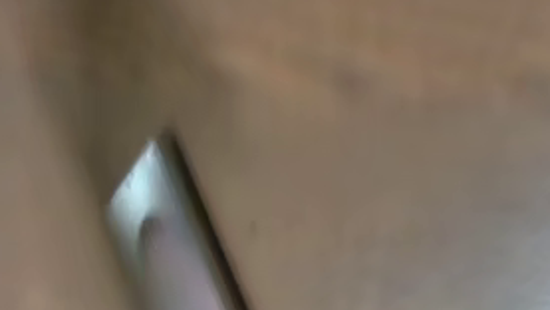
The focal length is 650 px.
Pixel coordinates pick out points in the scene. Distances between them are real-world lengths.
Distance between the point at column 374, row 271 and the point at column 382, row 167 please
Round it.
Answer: 4 centimeters.
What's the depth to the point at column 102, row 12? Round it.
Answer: 41 centimeters.
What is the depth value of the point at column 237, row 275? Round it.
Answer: 33 centimeters.
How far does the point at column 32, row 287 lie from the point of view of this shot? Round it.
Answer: 52 centimeters.
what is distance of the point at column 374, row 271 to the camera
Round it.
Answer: 26 centimeters.
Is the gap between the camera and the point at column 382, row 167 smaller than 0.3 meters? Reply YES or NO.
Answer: YES.
